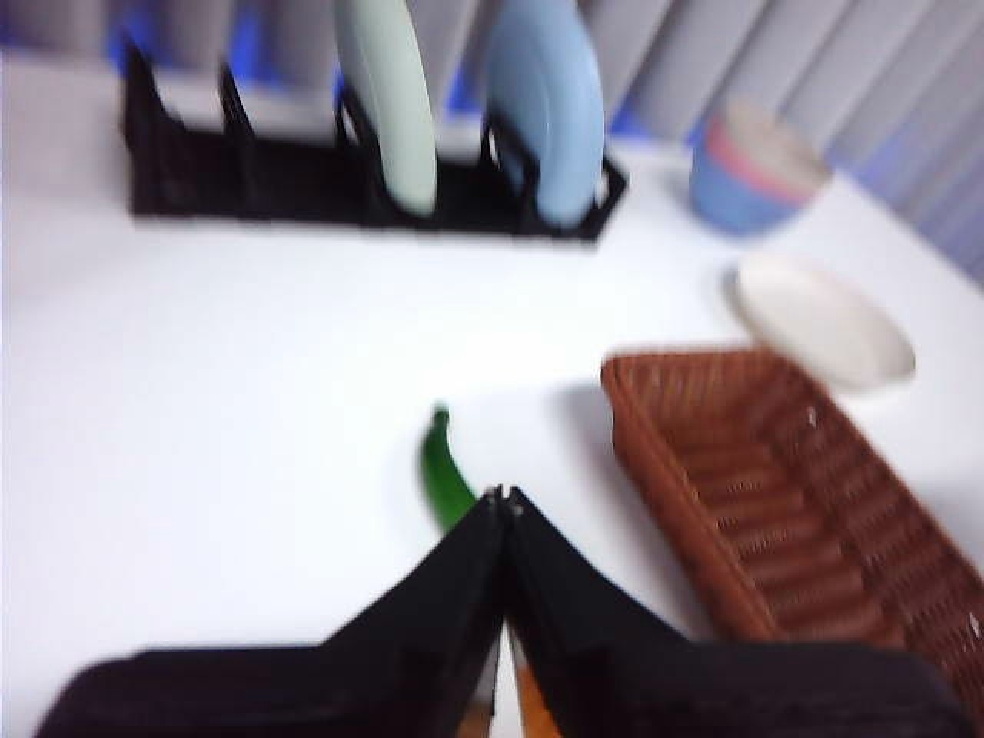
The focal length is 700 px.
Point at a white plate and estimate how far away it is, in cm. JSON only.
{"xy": [823, 315], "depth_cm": 75.2}
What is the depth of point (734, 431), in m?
0.528
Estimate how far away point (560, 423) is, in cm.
49.1
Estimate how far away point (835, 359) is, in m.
0.698
